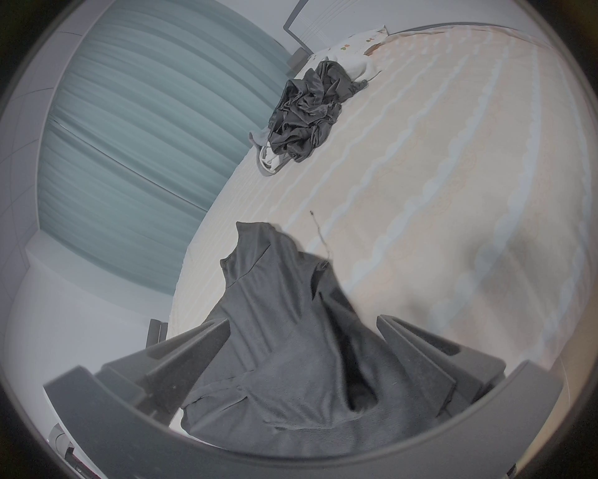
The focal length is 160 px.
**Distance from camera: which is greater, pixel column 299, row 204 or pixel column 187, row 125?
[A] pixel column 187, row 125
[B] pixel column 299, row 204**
A

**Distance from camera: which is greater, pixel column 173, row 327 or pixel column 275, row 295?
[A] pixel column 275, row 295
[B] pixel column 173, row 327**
B

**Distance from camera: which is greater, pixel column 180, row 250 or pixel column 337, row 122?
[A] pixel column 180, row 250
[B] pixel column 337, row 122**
A

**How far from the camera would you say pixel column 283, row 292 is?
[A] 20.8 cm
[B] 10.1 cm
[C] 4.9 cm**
A

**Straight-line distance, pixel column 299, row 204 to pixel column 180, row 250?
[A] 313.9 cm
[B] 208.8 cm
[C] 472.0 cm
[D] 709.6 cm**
B

